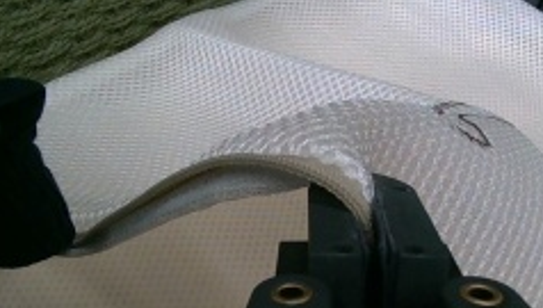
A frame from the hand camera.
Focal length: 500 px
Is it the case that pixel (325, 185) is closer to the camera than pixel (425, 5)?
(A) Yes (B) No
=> A
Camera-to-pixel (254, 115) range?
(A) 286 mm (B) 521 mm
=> A
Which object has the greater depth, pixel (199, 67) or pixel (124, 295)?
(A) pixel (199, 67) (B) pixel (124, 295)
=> A
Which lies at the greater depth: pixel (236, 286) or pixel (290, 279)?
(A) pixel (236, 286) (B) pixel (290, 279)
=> A
